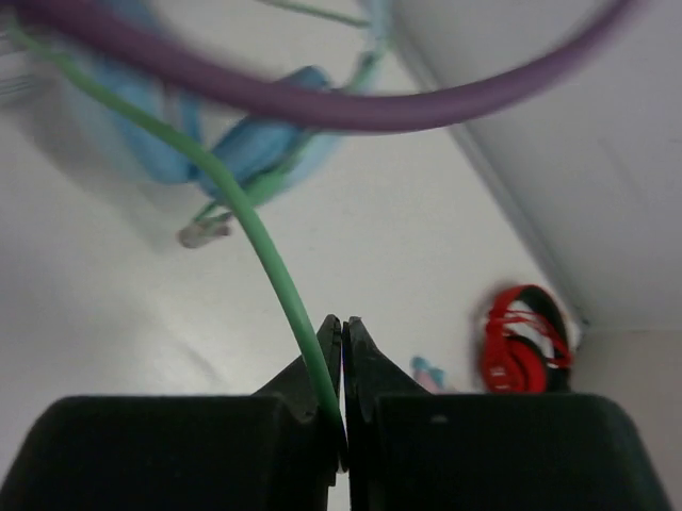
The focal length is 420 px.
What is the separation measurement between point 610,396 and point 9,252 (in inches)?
32.08

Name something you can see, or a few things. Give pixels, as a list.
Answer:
- blurred blue cups (257, 139)
- thin green cable (257, 228)

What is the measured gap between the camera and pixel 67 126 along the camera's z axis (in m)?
0.345

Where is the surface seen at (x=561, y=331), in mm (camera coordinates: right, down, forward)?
(322, 110, 625)

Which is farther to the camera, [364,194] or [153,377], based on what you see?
[364,194]

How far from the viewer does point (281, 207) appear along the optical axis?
17.44 inches

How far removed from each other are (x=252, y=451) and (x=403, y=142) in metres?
0.545

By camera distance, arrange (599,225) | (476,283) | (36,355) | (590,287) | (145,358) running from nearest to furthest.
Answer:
(36,355), (145,358), (476,283), (599,225), (590,287)

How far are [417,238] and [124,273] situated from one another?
1.110 feet

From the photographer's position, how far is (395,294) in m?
0.513

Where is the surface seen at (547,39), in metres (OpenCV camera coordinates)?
(0.246, -0.267, 0.506)

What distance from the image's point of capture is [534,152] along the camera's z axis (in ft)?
2.030

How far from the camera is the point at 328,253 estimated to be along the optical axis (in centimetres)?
46.9

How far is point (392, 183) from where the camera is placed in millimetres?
528

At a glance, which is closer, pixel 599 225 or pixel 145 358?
pixel 145 358

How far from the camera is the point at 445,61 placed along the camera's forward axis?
59.7 cm

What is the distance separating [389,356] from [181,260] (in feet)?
0.853

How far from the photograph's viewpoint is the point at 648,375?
665mm
